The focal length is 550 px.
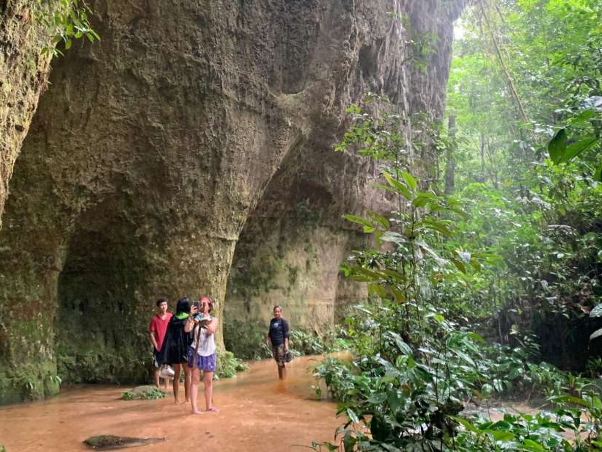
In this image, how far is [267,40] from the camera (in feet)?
35.1

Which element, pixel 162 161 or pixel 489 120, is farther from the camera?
pixel 489 120

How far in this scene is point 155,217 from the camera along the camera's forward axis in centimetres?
901

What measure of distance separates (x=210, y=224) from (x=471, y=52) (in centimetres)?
1775

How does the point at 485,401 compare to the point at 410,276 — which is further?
the point at 485,401

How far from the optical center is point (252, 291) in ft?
41.9

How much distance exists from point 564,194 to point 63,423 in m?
8.01

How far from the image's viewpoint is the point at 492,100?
2033 centimetres

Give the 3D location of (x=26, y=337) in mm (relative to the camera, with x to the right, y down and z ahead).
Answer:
(-3945, 1598, 7681)

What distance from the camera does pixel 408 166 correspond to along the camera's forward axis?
22.1 feet

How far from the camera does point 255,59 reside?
1035cm

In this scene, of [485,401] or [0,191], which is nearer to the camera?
[0,191]

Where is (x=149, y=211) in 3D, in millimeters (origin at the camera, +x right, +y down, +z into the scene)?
(-2505, -237, 8966)

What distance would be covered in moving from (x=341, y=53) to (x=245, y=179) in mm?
3764

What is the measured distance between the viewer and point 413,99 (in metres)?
18.0

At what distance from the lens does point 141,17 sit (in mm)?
8311

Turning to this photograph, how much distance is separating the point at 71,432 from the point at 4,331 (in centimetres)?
271

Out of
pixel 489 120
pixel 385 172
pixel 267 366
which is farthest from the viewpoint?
pixel 489 120

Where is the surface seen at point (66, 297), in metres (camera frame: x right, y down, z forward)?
(-3.92, 1.19, 8.96)

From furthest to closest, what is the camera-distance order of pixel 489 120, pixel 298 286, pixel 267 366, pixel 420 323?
pixel 489 120, pixel 298 286, pixel 267 366, pixel 420 323

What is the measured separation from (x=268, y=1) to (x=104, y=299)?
6.44m

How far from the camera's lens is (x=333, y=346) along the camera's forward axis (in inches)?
545

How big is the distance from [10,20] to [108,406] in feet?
15.8
